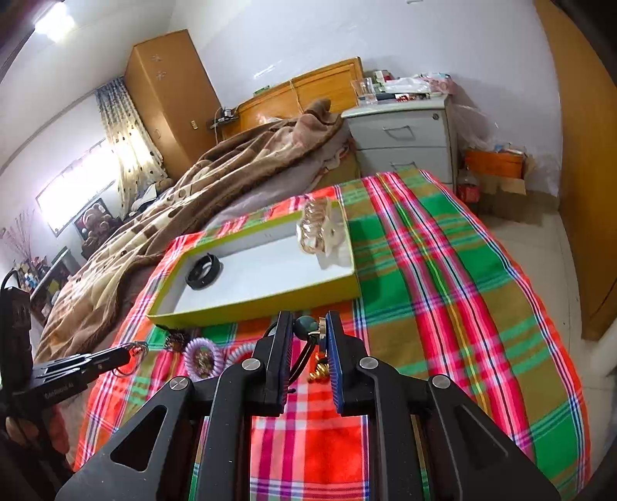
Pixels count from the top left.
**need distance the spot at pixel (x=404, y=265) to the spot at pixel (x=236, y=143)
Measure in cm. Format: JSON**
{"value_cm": 142.8}

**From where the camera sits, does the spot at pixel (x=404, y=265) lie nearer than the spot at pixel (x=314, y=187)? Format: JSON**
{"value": true}

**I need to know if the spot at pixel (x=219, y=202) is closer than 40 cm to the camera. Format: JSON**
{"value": false}

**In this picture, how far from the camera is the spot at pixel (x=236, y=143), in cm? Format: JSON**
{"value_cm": 132.3}

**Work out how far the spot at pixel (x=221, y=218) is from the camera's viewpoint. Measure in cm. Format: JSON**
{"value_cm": 61.8}

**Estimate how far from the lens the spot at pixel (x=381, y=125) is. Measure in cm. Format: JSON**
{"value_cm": 73.1}

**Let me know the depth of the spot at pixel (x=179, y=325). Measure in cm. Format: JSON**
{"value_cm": 26.1}

